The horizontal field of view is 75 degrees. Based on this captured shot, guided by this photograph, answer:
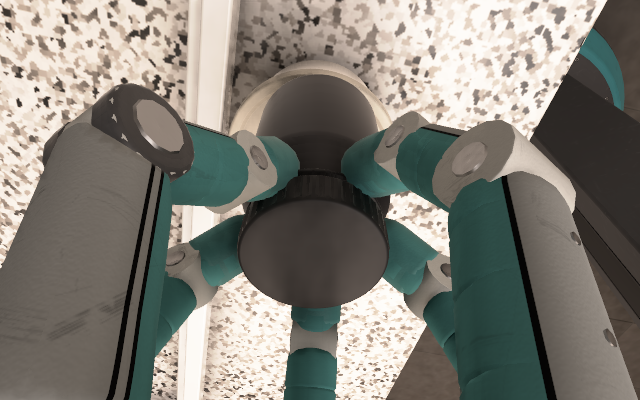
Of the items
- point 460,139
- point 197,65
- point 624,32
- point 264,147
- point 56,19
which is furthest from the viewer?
point 624,32

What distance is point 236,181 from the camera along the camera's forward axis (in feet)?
0.30

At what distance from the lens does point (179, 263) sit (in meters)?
0.13

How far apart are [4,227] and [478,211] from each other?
395mm

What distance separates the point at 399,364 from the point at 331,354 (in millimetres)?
310

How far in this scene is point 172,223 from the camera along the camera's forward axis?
0.33m

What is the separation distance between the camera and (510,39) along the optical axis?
24.2 centimetres

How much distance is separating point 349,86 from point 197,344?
25.9 cm

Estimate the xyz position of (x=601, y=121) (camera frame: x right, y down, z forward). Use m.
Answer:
(0.438, -0.122, 0.644)

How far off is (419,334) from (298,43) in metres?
0.29

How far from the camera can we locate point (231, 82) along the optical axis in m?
0.26

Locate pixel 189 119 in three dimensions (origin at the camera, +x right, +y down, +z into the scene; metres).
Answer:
(-0.074, -0.046, 0.235)

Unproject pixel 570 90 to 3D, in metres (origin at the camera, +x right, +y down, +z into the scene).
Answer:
(0.451, -0.197, 0.745)

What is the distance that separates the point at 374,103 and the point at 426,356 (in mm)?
1849

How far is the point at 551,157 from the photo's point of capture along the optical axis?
666mm

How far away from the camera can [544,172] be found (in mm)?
69

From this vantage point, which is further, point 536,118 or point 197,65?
point 536,118

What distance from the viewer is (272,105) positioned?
0.17 m

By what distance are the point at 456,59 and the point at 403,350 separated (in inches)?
11.11

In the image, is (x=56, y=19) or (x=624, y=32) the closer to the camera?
(x=56, y=19)

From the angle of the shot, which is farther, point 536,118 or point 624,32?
point 624,32

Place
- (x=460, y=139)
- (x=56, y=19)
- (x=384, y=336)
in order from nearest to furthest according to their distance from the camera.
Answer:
(x=460, y=139)
(x=56, y=19)
(x=384, y=336)

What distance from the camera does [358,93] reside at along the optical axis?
0.580 ft
